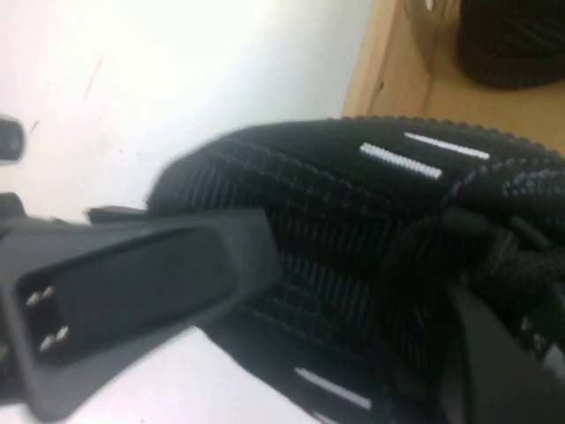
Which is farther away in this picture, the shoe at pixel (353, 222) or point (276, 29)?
Point (276, 29)
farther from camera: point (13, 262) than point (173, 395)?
No
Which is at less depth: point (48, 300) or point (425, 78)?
Point (48, 300)
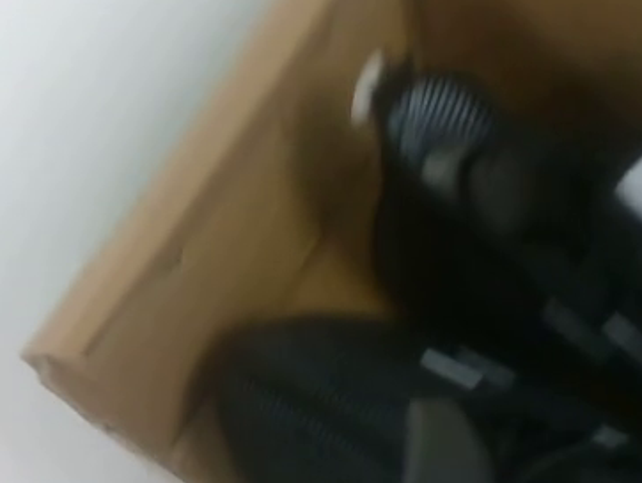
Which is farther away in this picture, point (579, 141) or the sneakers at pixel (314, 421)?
Point (579, 141)
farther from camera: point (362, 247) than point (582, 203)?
Yes
